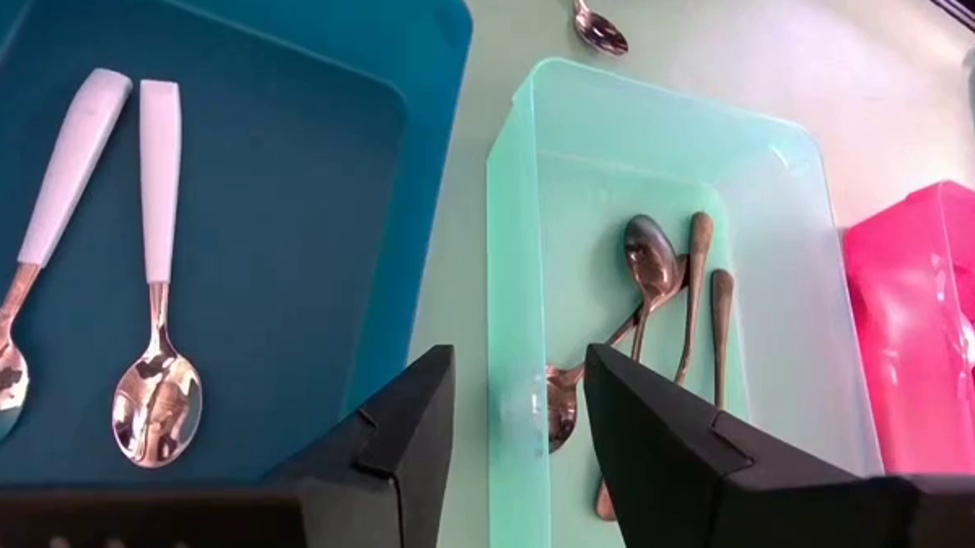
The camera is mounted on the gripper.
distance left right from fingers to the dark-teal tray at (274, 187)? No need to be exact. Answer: Left 4 inches.
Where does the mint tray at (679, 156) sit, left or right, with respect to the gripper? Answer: Right.
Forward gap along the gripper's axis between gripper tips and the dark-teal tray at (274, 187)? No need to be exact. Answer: 6 inches.
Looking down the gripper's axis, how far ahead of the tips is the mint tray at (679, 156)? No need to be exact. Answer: 9 inches.
